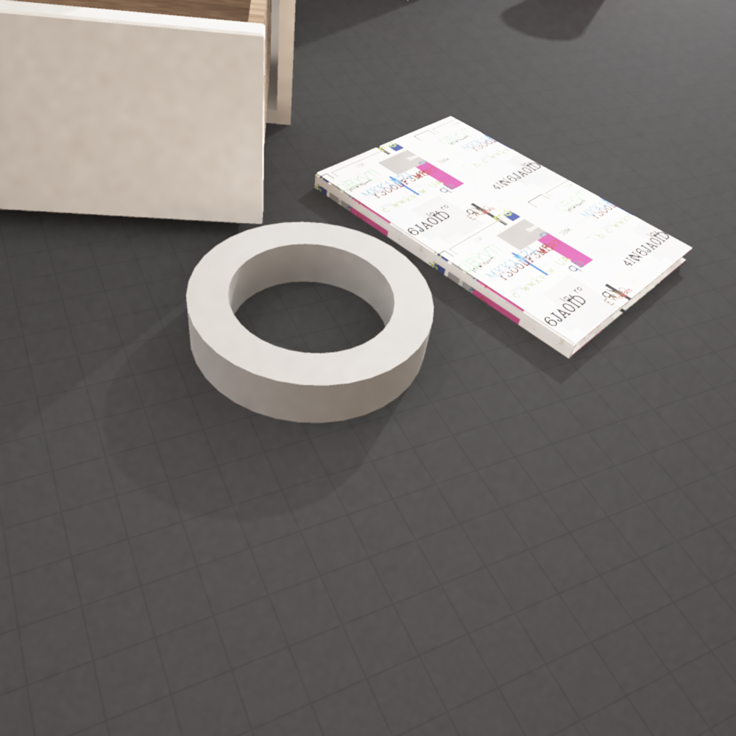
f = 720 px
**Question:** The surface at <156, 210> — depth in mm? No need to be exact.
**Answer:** 373 mm

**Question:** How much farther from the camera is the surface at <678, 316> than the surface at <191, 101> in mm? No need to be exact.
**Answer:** 55 mm

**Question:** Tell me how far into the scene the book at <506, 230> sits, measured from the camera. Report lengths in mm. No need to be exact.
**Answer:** 408 mm

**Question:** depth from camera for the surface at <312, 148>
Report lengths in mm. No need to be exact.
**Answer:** 464 mm

